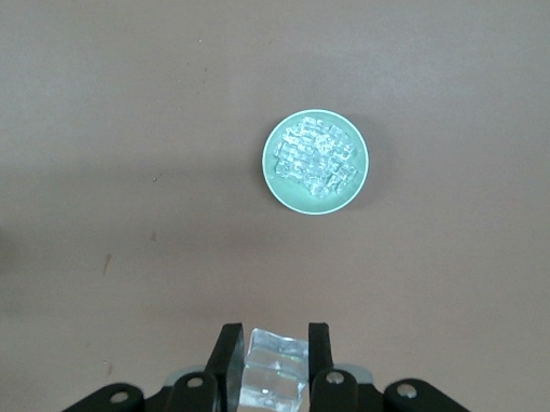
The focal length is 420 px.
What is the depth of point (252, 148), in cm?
58.2
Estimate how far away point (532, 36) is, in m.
0.543
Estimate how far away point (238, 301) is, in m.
0.628
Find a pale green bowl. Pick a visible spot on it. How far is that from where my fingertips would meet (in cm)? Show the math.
Where the fingertips would meet: pixel (274, 345), depth ~ 16.4 cm
Pale green bowl: pixel (289, 192), depth ~ 55.9 cm
Ahead = object depth - fingertip depth = 55.9 - 16.4 = 39.5 cm
Right of the fingertips ~ -0.6 cm
Down from the fingertips ~ -6.1 cm
Straight-line distance = sqrt(ahead**2 + right**2 + down**2) = sqrt(39.5**2 + (-0.6)**2 + (-6.1)**2) = 40.0 cm
